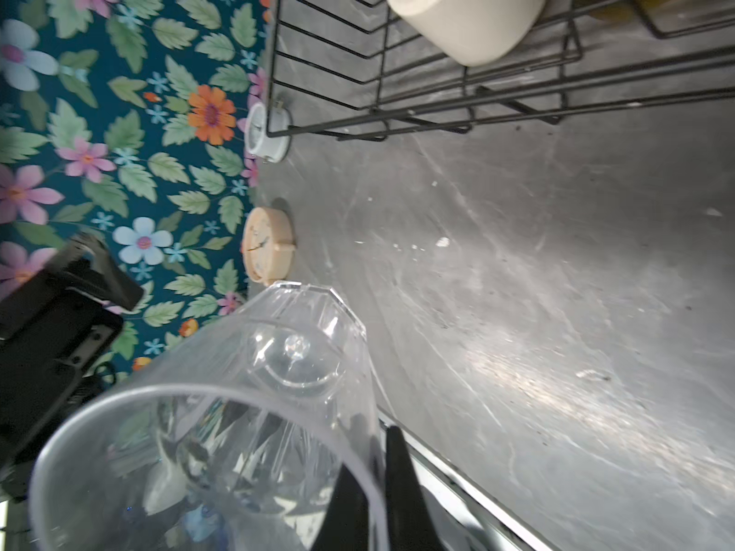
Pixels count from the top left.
Give the depth of point <682, 469> relative to the camera. (in centimeters)
=> 17.7 cm
How far does the camera sit from point <248, 134> (centimeters)?
=> 54.9 cm
what depth is point <44, 164> at
(in centimeters)
=> 50.5 cm
